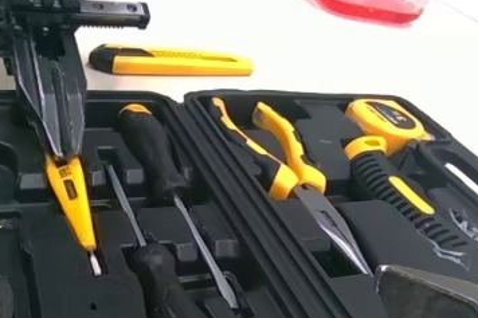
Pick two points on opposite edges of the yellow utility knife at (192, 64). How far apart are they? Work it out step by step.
Physical span ≈ 13.8 cm
Opposite edges: (89, 58), (251, 68)
Apparent span = √((251 − 89)² + (68 − 58)²) = 162 px
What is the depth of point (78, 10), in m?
0.275
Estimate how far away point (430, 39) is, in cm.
64.4
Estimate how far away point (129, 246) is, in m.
0.231
